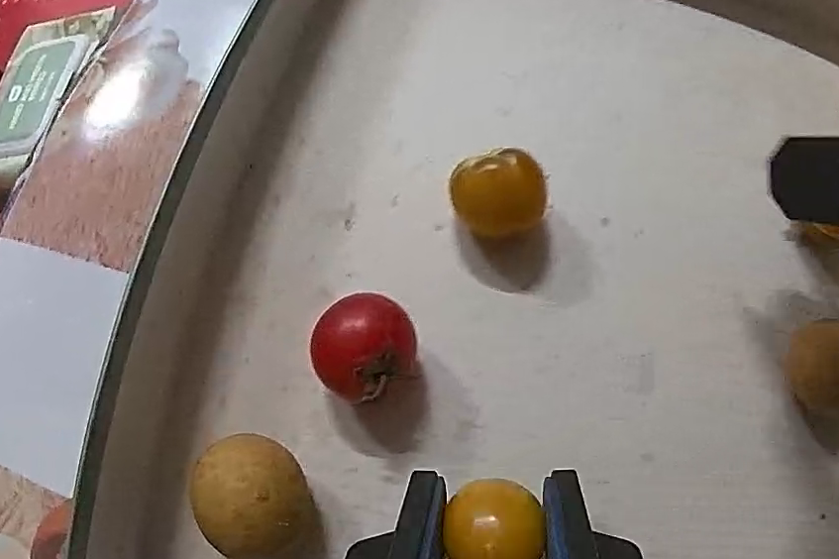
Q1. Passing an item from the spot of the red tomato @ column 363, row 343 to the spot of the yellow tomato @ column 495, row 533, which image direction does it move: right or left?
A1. right

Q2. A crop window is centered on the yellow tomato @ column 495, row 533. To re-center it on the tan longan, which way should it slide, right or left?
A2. left

